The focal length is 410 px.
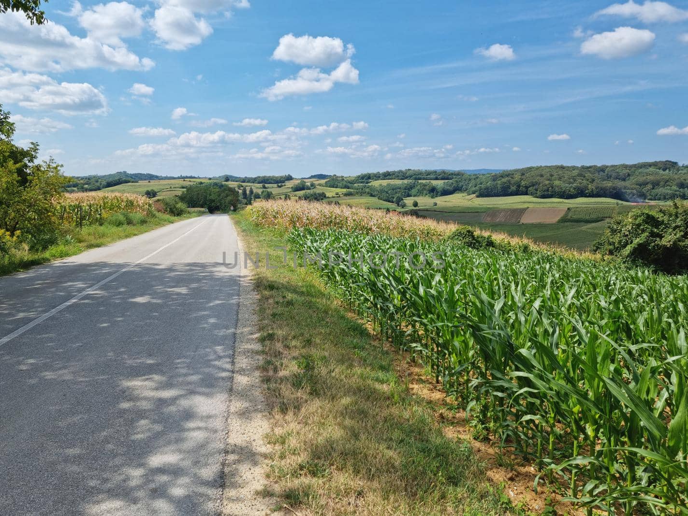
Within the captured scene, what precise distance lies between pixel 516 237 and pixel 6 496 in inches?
1235

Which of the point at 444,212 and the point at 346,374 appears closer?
the point at 346,374

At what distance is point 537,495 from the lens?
3.11 metres

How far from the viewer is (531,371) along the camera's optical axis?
3172 millimetres

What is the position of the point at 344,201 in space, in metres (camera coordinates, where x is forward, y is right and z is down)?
(33.98, -0.01, -4.65)

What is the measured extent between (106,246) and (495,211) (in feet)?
124

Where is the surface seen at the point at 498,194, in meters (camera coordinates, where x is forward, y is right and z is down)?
(59.64, 22.12, -9.18)

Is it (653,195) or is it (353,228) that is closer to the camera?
(353,228)

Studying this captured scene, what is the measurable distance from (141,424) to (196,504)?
127 cm

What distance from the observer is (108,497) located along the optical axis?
2.72 metres

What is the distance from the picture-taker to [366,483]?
2.92 m

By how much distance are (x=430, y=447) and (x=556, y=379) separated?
3.74ft

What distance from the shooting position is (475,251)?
1178 centimetres

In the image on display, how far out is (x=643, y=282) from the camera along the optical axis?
7404 mm

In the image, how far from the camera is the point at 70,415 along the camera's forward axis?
12.3 feet

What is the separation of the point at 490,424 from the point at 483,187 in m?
62.5

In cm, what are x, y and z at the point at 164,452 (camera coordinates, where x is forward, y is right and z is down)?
(323, -143, 155)

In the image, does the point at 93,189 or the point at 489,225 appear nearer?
the point at 489,225

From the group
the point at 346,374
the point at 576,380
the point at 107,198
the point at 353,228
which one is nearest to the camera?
the point at 576,380

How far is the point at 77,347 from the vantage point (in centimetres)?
551

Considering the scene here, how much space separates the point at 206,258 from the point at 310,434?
39.4 ft

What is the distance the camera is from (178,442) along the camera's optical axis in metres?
3.40

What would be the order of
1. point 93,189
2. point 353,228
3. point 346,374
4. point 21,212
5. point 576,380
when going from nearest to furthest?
point 576,380 → point 346,374 → point 21,212 → point 353,228 → point 93,189
